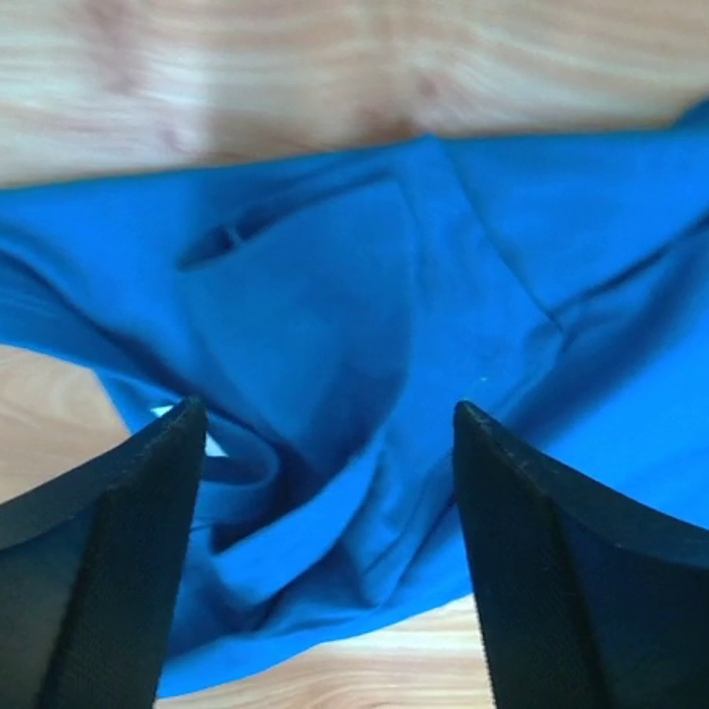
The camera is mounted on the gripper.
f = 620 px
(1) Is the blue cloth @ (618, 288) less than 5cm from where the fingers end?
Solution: no
